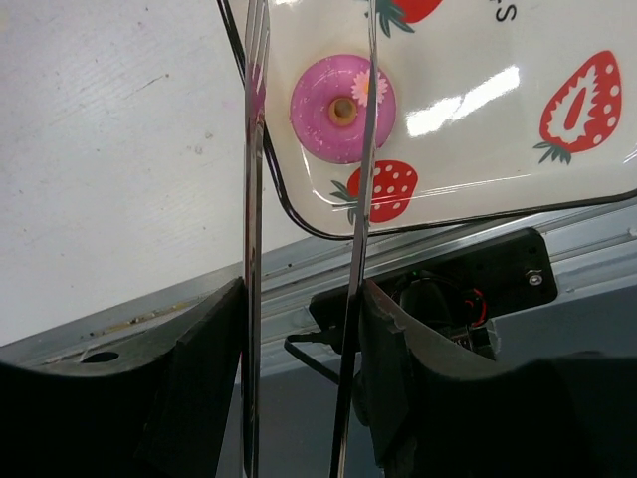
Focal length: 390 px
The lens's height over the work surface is 27.9 cm.
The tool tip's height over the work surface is 16.1 cm.
